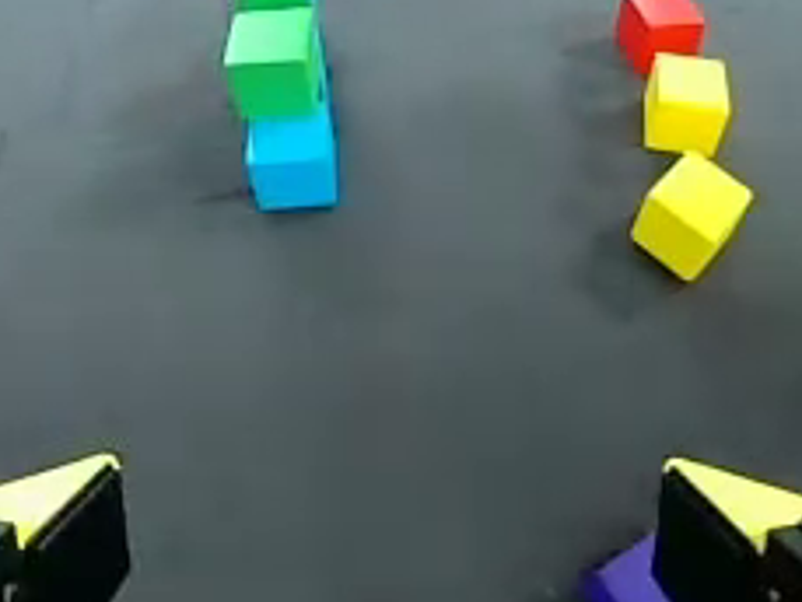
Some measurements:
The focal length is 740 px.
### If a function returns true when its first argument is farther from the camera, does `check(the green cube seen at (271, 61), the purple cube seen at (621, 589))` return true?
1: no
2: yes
2

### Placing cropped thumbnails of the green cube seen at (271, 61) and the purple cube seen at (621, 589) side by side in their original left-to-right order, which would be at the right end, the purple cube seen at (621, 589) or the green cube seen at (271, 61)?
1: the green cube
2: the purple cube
2

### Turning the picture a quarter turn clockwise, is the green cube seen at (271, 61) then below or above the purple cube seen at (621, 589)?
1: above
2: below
1

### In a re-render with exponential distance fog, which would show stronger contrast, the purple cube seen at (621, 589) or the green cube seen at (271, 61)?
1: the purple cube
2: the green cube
1

